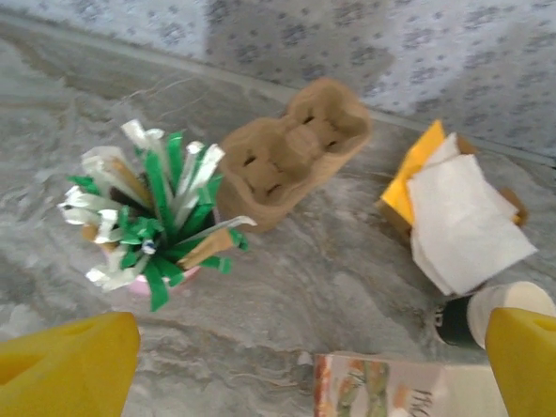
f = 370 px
The forward offset of the brown cup carrier at (276, 159) from the gripper's fingertips along the gripper's axis is 36.8 cm.
The arm's lateral step to align the jaws with the brown cup carrier at (276, 159) is 4.1 cm to the left.
